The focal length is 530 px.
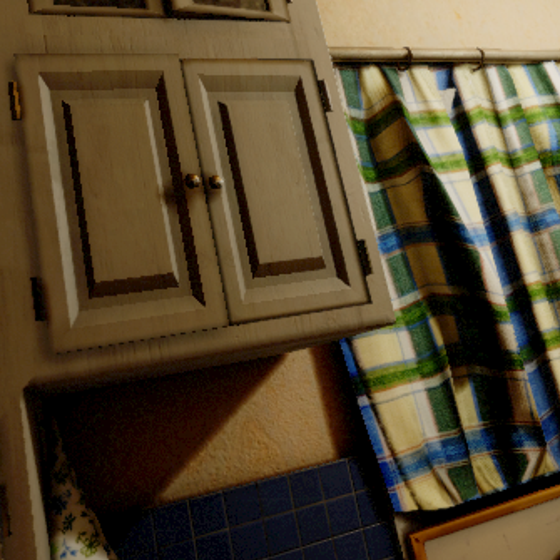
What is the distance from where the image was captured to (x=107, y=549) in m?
0.96

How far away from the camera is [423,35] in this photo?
1850 mm

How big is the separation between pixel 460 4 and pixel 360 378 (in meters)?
1.42

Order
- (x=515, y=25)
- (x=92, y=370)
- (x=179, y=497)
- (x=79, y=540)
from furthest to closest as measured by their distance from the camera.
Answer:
(x=515, y=25) > (x=179, y=497) > (x=79, y=540) > (x=92, y=370)

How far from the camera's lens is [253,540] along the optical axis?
1.24 metres

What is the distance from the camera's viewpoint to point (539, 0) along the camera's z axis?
82.8 inches

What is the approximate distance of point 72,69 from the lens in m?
0.83

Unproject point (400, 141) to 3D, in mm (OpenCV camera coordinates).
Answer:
(337, -401, 1575)

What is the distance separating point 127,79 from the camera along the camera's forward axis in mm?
868

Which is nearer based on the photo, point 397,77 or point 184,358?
point 184,358

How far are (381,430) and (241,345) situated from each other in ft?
2.19

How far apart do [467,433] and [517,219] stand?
66cm

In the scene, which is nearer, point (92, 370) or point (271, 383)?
point (92, 370)

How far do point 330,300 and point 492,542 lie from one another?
3.08 feet

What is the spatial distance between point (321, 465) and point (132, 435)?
468mm

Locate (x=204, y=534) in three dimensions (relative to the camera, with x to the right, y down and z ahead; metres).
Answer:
(-0.18, 0.57, 1.20)

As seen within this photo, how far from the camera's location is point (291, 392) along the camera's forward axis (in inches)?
54.6

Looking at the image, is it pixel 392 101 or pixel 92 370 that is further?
pixel 392 101

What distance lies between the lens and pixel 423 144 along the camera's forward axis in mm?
1634

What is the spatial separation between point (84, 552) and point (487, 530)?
3.40 feet

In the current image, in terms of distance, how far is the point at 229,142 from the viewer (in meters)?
0.92

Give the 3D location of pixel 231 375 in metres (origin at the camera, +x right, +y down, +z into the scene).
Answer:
(-0.13, 0.24, 1.34)

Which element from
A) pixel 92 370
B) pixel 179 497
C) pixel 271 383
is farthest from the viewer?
pixel 271 383
